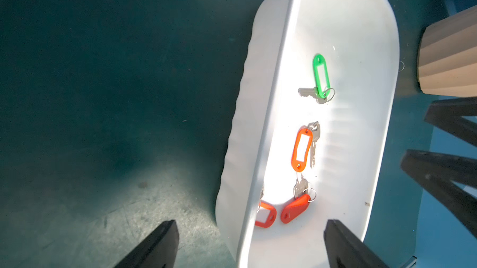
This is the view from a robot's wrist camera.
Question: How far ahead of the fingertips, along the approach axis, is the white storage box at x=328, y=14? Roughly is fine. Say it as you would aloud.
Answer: five inches

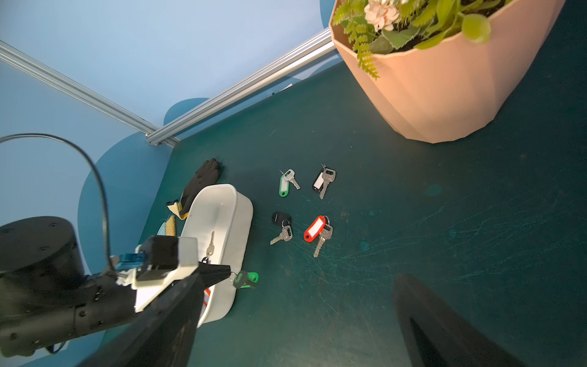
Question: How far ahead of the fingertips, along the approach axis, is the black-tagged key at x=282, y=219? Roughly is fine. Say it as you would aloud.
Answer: ten inches

